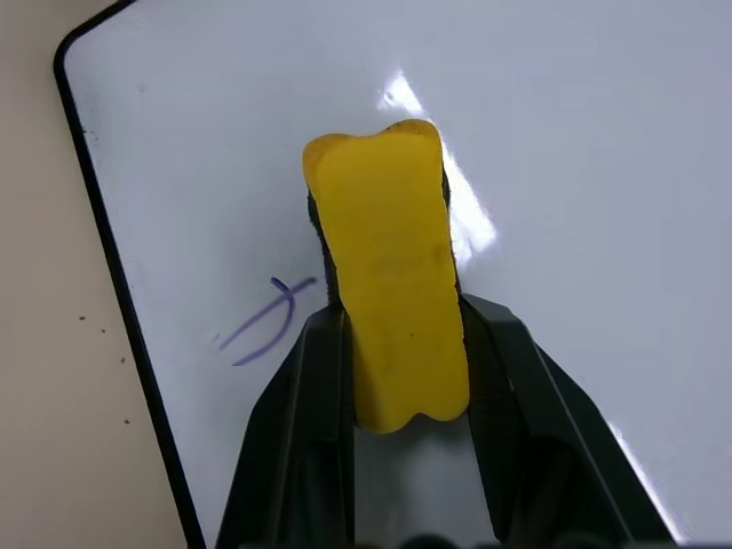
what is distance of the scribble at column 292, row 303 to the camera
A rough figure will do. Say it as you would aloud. thirteen centimetres
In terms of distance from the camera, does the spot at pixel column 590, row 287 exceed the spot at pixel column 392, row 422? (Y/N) Y
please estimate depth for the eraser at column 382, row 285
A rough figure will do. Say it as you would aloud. nine centimetres
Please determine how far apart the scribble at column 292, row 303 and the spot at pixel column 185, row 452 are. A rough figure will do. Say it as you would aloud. five centimetres
